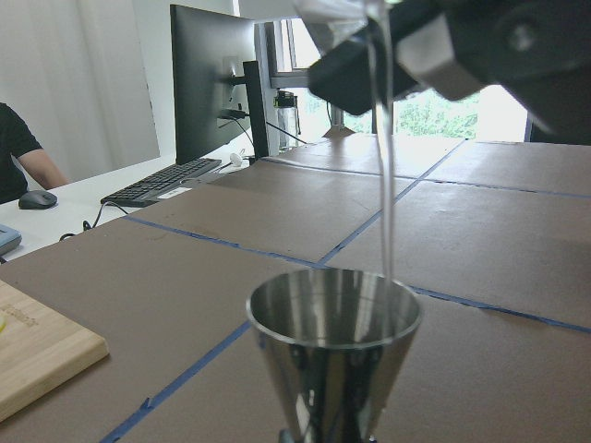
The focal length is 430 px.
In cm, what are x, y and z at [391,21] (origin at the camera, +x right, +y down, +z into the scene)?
(2.9, -6.2, 13.2)

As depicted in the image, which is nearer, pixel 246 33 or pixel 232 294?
pixel 232 294

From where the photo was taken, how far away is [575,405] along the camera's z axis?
313mm

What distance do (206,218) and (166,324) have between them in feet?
0.989

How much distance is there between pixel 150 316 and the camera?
0.459m

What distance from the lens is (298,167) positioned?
3.258 ft

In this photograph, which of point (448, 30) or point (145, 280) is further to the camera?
point (145, 280)

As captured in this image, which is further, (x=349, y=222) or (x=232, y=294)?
(x=349, y=222)

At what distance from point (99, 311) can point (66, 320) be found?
46mm

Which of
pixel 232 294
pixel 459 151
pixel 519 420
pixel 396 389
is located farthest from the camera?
pixel 459 151

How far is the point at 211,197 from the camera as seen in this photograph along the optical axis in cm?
82.7

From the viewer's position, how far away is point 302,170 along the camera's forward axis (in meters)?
0.965

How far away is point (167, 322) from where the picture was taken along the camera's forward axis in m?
0.446

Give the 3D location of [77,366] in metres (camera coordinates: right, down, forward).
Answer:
(-0.193, 0.126, 0.377)

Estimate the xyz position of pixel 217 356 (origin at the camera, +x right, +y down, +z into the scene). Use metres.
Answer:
(-0.072, 0.121, 0.391)

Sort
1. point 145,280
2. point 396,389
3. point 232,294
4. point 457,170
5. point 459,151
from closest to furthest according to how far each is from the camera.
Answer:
point 396,389, point 232,294, point 145,280, point 457,170, point 459,151

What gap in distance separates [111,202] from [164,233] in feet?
1.796

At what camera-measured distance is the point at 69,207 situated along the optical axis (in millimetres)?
1142

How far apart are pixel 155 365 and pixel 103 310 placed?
130 millimetres

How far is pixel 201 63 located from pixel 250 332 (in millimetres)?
724

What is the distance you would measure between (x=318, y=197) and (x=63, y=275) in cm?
42.7

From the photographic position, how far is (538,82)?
0.106 meters

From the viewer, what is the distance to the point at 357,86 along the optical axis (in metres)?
0.154
